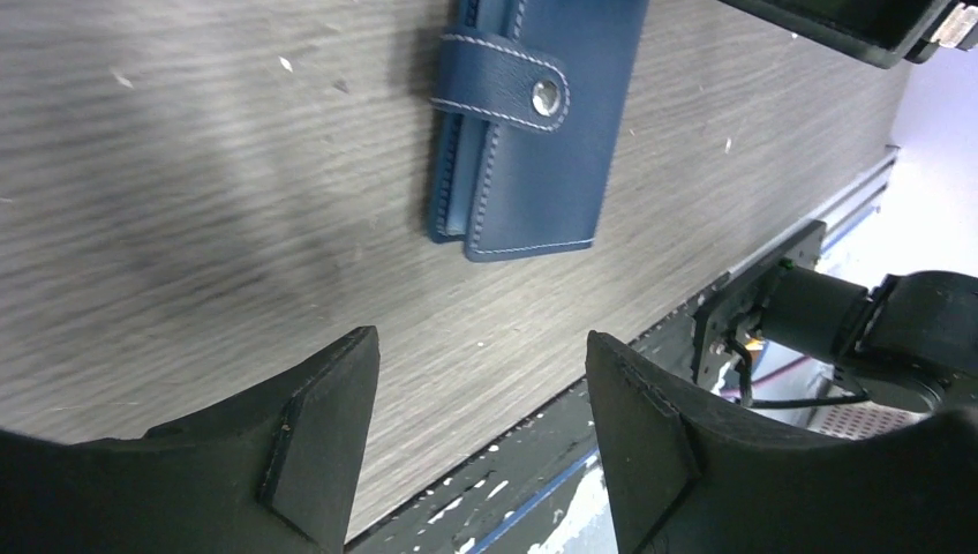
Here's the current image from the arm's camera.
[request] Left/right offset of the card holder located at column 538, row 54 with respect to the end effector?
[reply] right: 1.8cm
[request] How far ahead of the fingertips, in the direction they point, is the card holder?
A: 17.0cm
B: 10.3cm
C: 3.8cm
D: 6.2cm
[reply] D
